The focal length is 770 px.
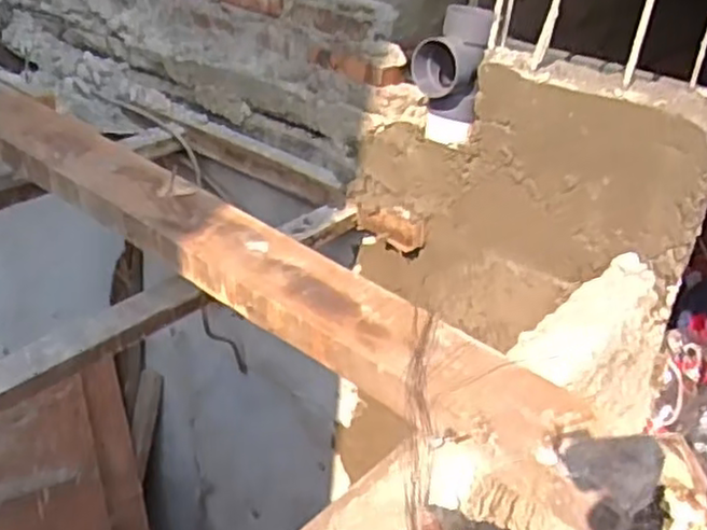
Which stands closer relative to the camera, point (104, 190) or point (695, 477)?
point (104, 190)

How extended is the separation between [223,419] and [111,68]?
966 mm

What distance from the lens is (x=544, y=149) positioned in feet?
4.038

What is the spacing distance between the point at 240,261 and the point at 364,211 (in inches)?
20.27

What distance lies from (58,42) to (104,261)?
0.593 metres

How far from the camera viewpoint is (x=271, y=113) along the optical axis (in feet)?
5.306

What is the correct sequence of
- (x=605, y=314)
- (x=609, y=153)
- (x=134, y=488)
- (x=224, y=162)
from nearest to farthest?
1. (x=605, y=314)
2. (x=609, y=153)
3. (x=224, y=162)
4. (x=134, y=488)

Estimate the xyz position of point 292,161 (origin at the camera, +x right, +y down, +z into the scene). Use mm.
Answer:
(-127, -218, 1607)

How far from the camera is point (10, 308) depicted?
2.003 metres

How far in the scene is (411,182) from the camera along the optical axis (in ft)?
4.662

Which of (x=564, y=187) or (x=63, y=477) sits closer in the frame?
(x=564, y=187)

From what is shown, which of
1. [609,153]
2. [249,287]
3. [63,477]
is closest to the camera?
[249,287]

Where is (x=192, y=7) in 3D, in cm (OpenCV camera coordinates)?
(-35.8, -57.4, 170.6)

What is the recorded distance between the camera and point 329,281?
3.117 ft

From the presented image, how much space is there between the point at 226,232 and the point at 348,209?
1.583 feet

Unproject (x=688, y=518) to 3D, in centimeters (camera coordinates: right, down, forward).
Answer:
(78.2, 59.3, 179.1)

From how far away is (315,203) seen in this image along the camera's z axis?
1.558 meters

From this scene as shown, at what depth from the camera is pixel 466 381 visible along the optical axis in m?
0.825

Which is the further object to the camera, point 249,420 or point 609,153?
point 249,420

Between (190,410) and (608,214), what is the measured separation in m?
1.432

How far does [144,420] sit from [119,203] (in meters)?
1.387

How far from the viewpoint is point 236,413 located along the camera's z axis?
2.069 metres

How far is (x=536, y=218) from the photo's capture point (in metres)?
1.291
